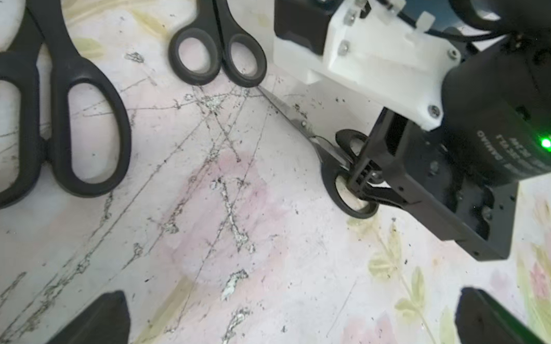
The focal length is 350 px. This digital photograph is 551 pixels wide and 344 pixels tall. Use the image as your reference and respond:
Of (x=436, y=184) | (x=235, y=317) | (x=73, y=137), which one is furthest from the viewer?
(x=235, y=317)

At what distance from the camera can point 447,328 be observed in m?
0.273

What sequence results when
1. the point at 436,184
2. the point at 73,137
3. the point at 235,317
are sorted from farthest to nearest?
1. the point at 235,317
2. the point at 73,137
3. the point at 436,184

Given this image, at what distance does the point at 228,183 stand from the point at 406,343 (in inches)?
6.26

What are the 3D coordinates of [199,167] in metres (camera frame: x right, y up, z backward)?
(-0.043, 0.004, -0.202)

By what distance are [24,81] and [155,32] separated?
72 millimetres

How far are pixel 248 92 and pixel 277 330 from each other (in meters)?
0.132

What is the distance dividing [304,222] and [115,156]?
116 mm

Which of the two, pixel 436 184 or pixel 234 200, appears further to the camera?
pixel 234 200

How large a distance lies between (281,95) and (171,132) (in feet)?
0.260

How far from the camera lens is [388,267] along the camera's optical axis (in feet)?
0.840

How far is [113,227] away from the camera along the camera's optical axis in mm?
177

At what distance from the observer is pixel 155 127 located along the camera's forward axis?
0.638 feet

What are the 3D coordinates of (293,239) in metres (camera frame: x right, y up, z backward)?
(0.012, -0.037, -0.224)

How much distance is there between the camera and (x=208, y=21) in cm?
21.2

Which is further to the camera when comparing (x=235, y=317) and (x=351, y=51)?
(x=235, y=317)

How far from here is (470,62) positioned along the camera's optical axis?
146mm

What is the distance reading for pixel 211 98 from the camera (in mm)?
213

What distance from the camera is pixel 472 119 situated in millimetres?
140

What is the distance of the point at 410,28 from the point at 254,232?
133mm

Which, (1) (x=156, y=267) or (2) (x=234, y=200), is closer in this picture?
(1) (x=156, y=267)

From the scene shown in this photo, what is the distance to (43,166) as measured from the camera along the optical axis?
0.167m

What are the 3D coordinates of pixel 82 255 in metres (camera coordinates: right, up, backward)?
(-0.086, -0.033, -0.170)
